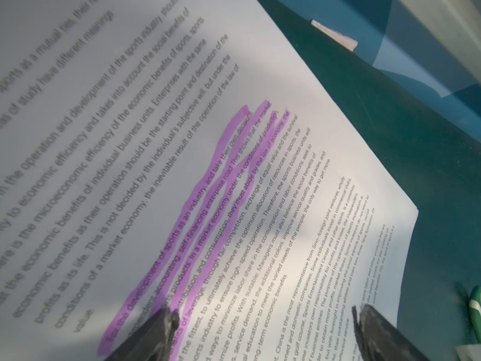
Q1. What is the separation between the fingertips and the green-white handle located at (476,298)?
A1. roughly 33.6 cm

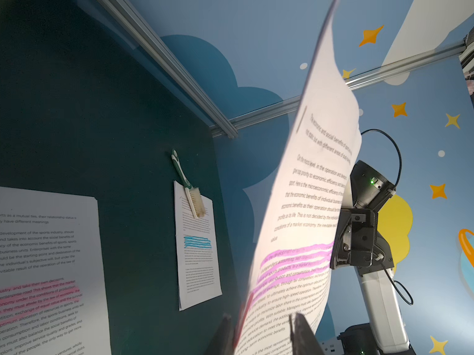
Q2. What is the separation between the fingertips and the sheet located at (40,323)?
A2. roughly 30.7 cm

